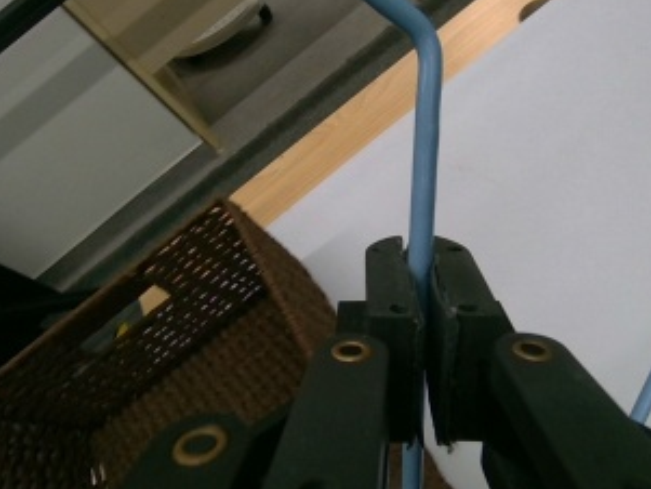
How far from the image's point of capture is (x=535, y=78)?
42.2 cm

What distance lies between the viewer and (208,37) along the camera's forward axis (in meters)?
1.746

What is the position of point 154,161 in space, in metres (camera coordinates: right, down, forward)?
(-0.521, -0.256, 1.491)

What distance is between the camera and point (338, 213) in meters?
0.454

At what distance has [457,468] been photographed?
30.7 cm

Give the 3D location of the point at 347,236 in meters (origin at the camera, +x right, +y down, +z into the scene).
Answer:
(0.021, -0.007, 0.437)

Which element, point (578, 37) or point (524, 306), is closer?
point (524, 306)

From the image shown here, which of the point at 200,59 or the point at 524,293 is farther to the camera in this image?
the point at 200,59

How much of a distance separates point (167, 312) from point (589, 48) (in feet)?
1.456

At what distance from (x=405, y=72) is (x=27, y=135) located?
45.27 inches

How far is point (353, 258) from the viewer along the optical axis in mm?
423

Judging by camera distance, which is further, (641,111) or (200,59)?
(200,59)

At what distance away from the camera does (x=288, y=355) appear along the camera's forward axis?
40.2 cm

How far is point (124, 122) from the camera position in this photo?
54.15 inches

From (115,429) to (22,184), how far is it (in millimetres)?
1145

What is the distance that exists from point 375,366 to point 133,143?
1.501m

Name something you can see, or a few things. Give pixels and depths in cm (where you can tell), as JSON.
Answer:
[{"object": "blue wire", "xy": [427, 152]}, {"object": "basket", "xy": [176, 336], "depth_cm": 43.4}]

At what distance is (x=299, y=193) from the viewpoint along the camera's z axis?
51.4 centimetres
